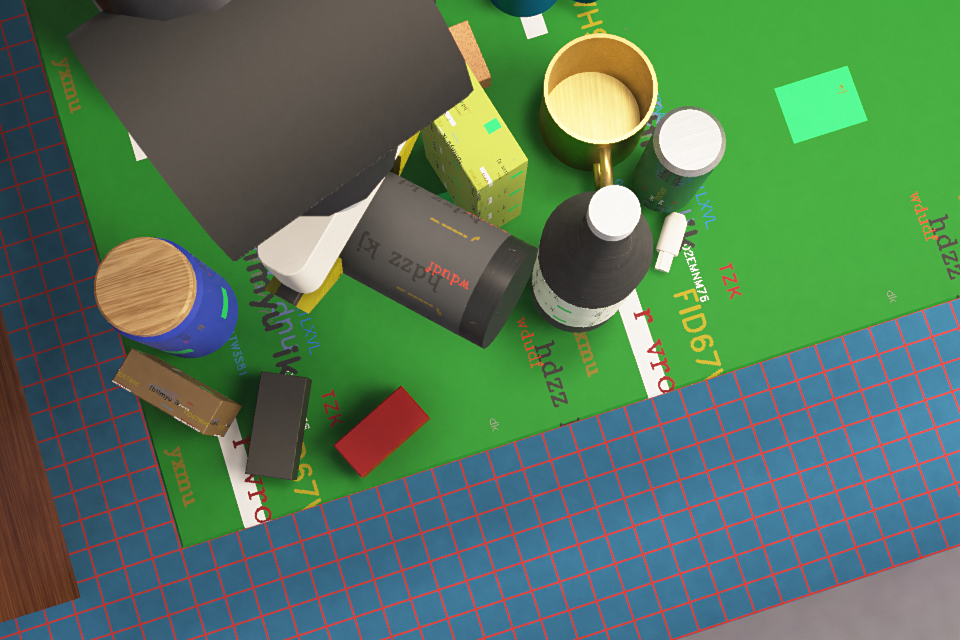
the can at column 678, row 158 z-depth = 89.6 centimeters
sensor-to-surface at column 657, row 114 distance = 103.8 centimeters
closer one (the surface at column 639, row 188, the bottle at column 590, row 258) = The bottle at column 590, row 258
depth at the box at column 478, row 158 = 84.7 centimeters
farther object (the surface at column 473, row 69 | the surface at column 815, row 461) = The surface at column 815, row 461
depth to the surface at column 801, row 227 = 102.6 centimeters
